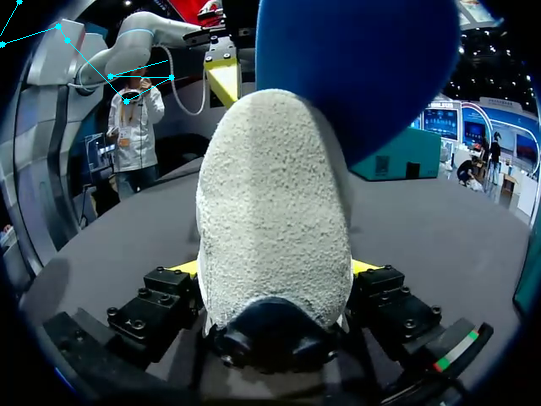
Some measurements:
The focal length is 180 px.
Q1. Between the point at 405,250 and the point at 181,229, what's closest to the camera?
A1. the point at 405,250

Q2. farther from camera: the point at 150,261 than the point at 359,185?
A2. no

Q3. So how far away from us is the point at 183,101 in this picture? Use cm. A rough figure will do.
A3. 218 centimetres

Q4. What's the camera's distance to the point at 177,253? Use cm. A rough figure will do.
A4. 17 centimetres

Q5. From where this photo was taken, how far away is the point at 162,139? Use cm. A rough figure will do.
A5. 224 centimetres

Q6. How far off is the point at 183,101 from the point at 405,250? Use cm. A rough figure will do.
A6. 292 centimetres

